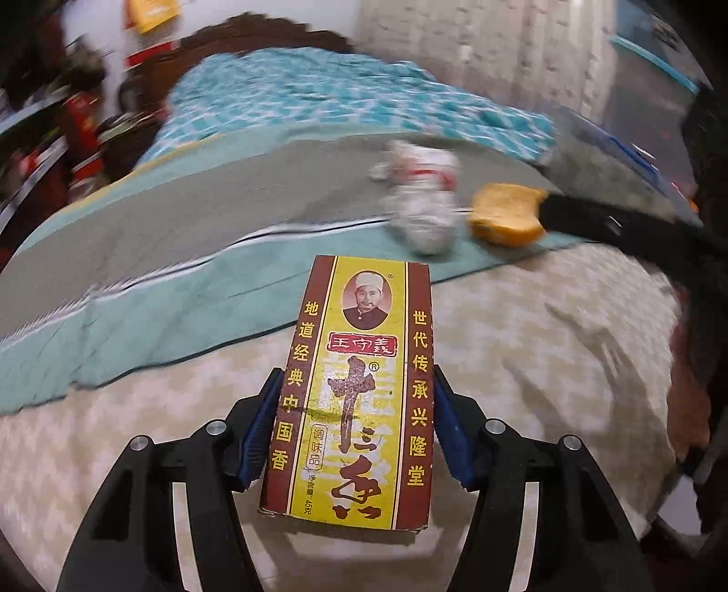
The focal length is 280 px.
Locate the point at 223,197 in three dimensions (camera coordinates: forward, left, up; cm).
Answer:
(25.0, 13.7, 11.2)

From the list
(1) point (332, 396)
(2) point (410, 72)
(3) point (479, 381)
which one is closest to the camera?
(1) point (332, 396)

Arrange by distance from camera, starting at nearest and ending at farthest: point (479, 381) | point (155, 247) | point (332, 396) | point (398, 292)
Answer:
point (332, 396)
point (398, 292)
point (479, 381)
point (155, 247)

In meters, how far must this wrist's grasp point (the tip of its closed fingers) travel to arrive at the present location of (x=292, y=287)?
0.077

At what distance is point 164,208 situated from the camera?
23.9 centimetres

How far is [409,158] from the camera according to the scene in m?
0.252

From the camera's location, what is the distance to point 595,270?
24.2 cm

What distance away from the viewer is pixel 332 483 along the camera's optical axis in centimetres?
7.8

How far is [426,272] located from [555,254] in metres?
0.219

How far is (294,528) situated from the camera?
9.0 centimetres

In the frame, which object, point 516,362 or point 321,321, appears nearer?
point 321,321

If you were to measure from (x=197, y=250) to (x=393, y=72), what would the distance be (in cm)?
159.1

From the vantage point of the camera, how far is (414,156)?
0.253 metres

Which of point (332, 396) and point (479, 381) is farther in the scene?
point (479, 381)

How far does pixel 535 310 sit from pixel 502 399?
0.089m

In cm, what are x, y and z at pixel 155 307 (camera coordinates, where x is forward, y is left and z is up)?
(15.3, 13.4, 0.0)

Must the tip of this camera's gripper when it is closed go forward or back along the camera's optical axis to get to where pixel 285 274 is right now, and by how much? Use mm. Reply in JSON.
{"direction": "forward", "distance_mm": 51}

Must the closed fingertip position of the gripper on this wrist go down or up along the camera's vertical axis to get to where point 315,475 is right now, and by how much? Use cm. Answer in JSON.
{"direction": "down", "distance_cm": 2.1}

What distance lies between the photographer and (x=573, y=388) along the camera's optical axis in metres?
0.145

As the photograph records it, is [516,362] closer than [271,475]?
No

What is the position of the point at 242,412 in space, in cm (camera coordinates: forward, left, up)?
(8.2, 3.8, -3.4)

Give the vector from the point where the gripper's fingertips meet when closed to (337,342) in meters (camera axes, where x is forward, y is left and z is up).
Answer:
(-0.023, 0.007, 0.021)

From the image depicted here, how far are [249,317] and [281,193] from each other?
0.154 metres

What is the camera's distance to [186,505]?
86mm

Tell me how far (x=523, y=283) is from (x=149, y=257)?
0.314 metres

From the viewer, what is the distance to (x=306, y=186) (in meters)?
0.270

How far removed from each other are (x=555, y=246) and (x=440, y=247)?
0.175 metres
